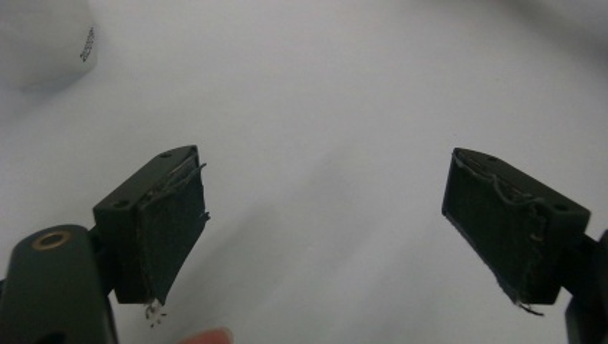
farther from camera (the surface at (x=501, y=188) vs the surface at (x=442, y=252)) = the surface at (x=442, y=252)
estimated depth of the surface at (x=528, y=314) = 0.146 m
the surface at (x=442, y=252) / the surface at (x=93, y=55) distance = 0.200 m
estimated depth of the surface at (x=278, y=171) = 0.152 m
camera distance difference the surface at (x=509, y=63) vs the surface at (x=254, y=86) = 0.069 m
